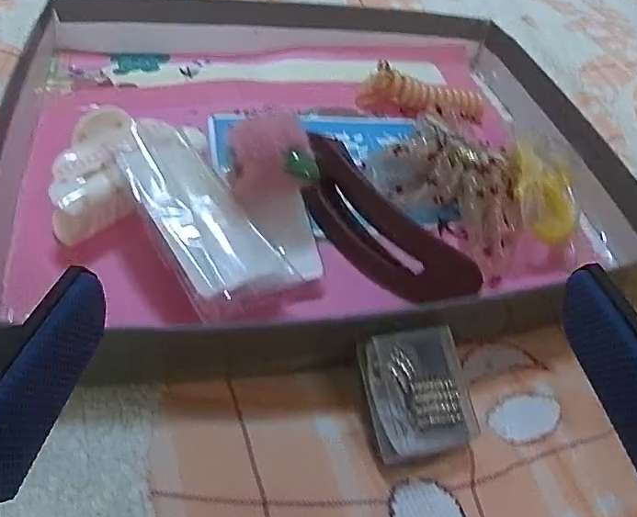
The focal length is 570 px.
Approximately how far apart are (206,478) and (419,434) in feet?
0.230

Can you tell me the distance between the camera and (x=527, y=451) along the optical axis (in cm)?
19.7

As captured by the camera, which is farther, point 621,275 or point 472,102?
point 472,102

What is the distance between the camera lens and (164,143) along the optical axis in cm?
22.4

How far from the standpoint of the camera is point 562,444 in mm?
200

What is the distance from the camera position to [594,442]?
0.662 ft

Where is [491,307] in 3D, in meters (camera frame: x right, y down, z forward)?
(0.063, 0.020, 0.202)

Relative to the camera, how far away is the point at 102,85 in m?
0.296

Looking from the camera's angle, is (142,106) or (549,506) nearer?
(549,506)

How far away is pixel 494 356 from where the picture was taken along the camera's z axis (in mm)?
228

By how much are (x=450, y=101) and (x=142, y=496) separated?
0.888ft

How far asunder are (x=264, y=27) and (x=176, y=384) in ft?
0.771

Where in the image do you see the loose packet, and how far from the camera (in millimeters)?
(416, 395), 185 millimeters

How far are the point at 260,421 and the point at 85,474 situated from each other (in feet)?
0.204

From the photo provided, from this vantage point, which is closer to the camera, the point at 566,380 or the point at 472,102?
the point at 566,380

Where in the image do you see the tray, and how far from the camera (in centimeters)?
(239,351), 18.4 centimeters

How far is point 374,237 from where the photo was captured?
246mm

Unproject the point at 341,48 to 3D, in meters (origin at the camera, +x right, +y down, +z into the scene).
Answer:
(0.015, -0.137, 0.351)

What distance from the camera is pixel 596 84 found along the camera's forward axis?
1.303ft
